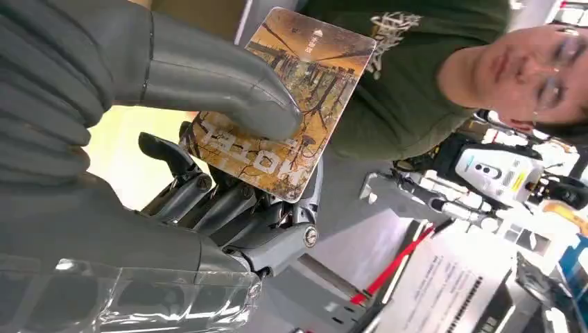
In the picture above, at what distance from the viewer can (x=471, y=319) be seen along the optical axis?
6.148 metres

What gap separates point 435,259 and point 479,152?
5.619m

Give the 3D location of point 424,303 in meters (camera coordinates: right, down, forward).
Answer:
(2.884, 2.997, 6.622)

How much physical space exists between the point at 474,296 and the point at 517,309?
0.759 meters

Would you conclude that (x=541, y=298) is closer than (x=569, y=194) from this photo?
No

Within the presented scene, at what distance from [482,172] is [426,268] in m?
5.683

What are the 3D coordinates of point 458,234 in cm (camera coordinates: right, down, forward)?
(347.6, 139.3, 630.1)

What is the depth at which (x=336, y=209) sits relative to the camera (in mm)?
3152

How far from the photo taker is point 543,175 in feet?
5.675

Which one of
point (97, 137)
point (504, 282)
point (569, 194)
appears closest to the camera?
point (97, 137)

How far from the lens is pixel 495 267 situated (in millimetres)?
5963

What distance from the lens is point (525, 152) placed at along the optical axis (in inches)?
65.72

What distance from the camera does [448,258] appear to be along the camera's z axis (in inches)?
252.28

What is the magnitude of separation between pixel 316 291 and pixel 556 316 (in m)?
3.849

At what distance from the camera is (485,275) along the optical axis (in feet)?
19.837

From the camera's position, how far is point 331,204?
3.025m

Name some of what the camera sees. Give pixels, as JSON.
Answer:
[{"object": "card", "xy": [324, 94]}]

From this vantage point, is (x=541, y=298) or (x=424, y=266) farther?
(x=424, y=266)
